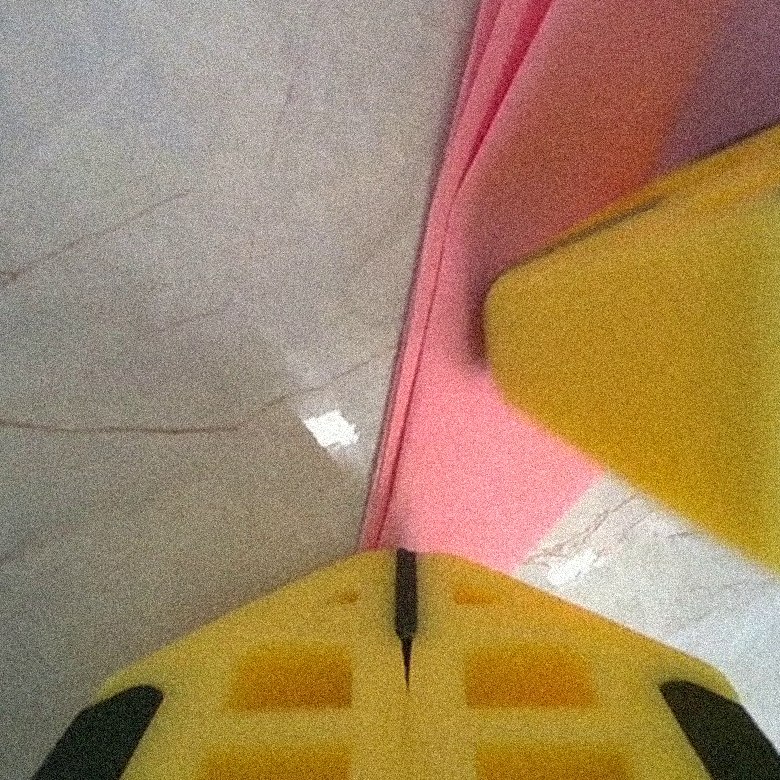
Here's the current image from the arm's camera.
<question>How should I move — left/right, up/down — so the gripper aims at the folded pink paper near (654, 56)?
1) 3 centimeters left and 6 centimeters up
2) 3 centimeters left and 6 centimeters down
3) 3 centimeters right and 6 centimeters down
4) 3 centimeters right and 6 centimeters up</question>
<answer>4) 3 centimeters right and 6 centimeters up</answer>
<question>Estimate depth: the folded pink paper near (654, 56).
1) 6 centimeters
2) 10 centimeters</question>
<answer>2) 10 centimeters</answer>
